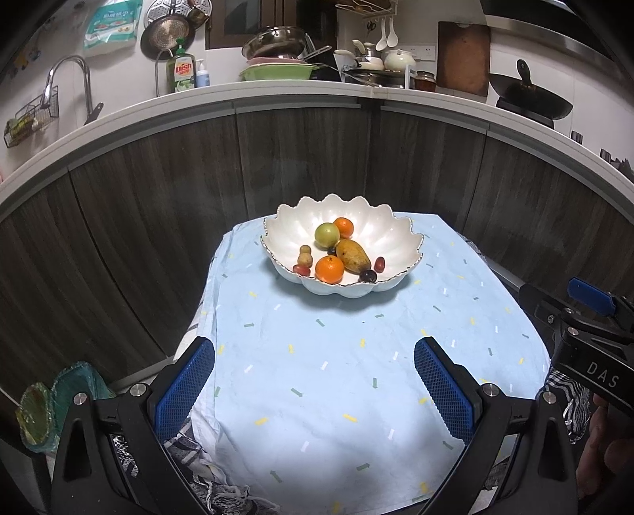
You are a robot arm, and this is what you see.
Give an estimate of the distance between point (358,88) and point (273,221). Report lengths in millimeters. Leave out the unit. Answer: 492
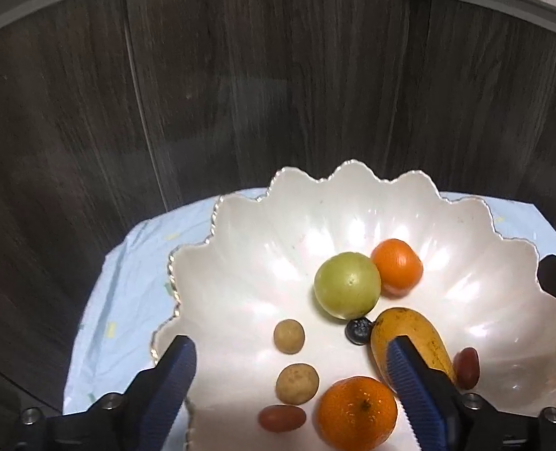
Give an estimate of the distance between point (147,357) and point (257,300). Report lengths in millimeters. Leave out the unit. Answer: 96
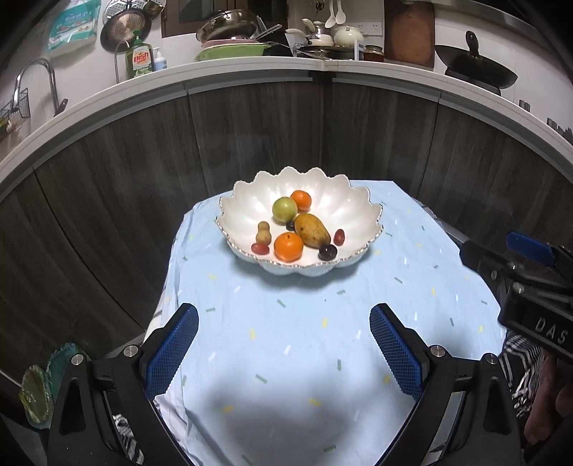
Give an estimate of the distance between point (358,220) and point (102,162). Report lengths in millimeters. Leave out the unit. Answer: 542
